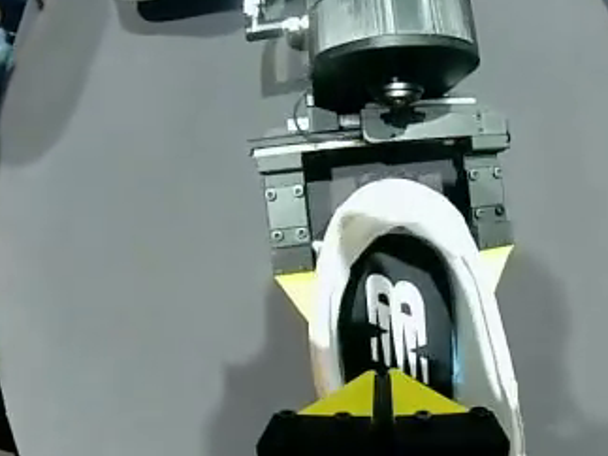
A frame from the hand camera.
The spot at [292, 349] from the spot at [112, 31], distance? Use cm.
=> 31.7 centimeters.
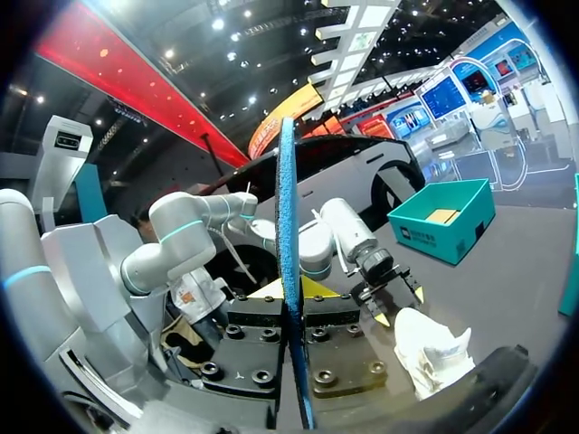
The spot at [419, 113] from the spot at [170, 327], distance? Use cm.
=> 890.7 centimeters.
